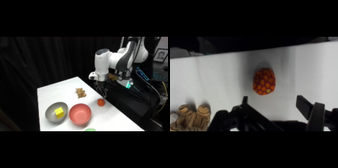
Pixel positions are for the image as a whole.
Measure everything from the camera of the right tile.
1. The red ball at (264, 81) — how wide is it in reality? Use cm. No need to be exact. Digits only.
5
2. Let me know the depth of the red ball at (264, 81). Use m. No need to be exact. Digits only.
0.21
